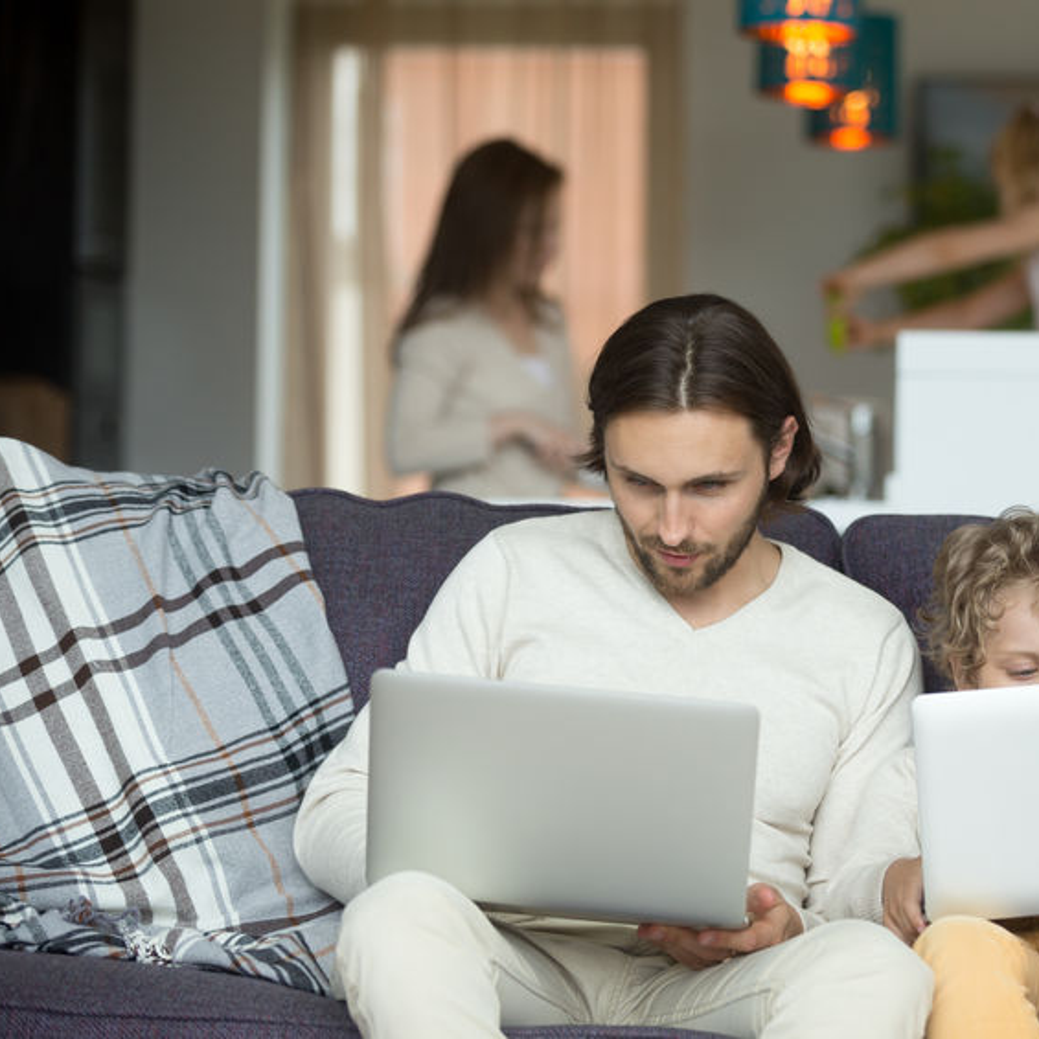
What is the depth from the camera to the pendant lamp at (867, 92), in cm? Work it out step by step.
Edges: (863, 14), (862, 150)
Actual span across the view ≈ 34.5 cm
Apparent span = √((863 − 862)² + (150 − 14)²) = 136 px
Focal length ≈ 1750 px
Distance from the camera = focal length × actual span ÷ apparent span = 1750 × 34.5 ÷ 136 = 443.9 cm
